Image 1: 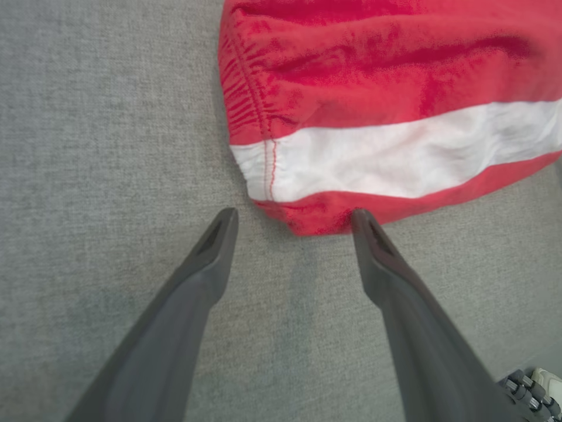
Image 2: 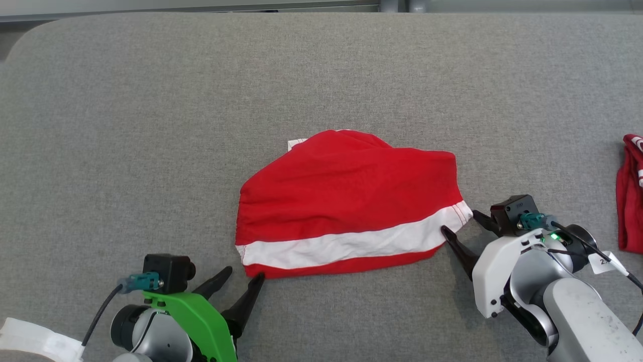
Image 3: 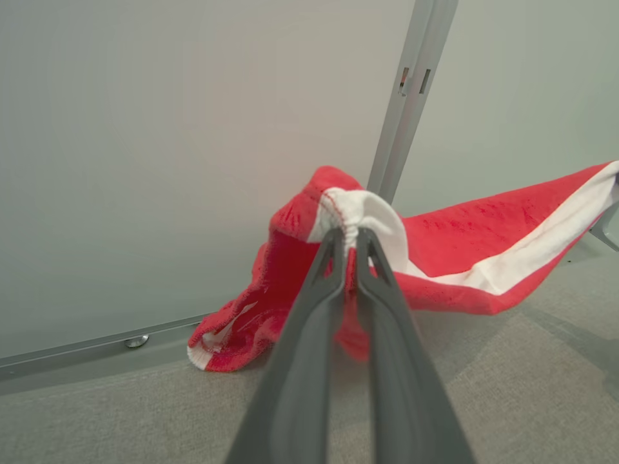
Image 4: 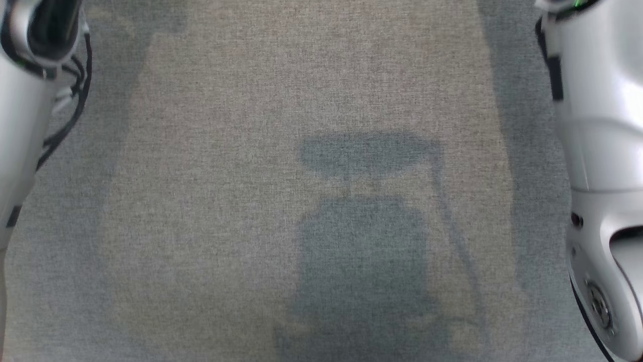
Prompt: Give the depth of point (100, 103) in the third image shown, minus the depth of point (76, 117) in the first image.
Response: 208 mm

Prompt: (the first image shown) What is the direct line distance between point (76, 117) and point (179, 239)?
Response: 57 mm

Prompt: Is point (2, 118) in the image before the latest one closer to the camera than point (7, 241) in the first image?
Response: no

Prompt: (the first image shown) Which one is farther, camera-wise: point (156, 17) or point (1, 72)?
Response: point (156, 17)

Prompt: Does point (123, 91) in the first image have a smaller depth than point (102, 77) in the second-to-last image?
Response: yes

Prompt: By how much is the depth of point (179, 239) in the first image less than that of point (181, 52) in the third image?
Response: 196 mm

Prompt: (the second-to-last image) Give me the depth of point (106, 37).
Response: 278 mm

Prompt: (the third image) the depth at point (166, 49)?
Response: 300 mm

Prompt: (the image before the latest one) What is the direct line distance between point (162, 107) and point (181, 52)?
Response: 57 mm

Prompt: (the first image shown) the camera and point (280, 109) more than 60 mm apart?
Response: yes

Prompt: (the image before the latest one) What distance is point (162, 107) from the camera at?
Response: 328 mm

